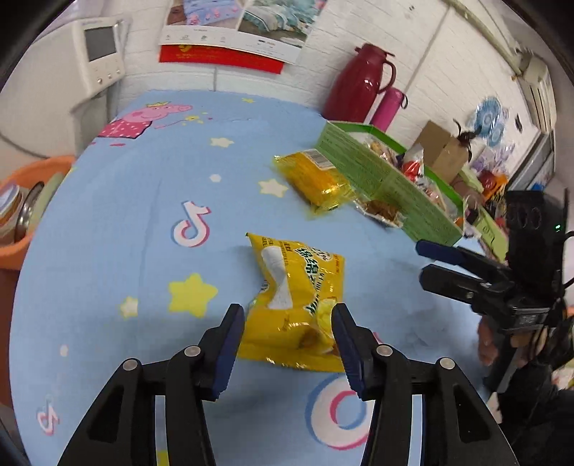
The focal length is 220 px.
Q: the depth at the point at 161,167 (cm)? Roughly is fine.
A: The camera is 24 centimeters from the point at 161,167.
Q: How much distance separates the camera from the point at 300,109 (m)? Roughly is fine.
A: 0.56 meters or so.
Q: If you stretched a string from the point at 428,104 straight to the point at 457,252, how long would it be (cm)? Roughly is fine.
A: Around 90 centimeters, point to point.
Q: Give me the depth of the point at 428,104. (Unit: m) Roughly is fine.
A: Somewhere near 0.65 meters.
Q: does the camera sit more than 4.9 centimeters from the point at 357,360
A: yes
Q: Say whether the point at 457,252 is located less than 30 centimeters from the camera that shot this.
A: yes
